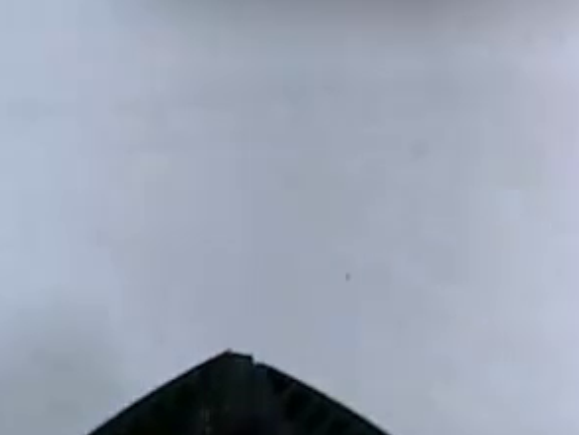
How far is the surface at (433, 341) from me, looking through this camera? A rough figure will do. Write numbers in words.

Seventeen centimetres.

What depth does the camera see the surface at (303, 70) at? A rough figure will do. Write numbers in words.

Nineteen centimetres.

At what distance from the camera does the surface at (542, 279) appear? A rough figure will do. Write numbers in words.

Eighteen centimetres.

